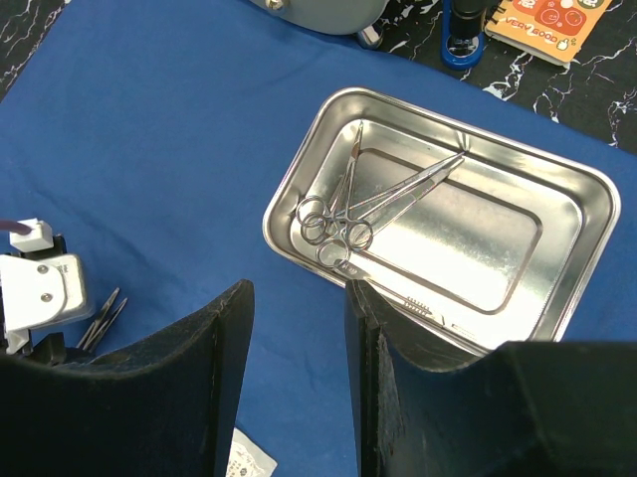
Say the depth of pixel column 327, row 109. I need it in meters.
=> 0.339 meters
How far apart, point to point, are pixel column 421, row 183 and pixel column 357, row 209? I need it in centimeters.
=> 6.1 centimeters
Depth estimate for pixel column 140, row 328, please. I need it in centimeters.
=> 38.9 centimeters
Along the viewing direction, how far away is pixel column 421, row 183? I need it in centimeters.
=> 34.7 centimeters
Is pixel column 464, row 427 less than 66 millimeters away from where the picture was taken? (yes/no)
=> yes
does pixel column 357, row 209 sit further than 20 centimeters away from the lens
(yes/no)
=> yes
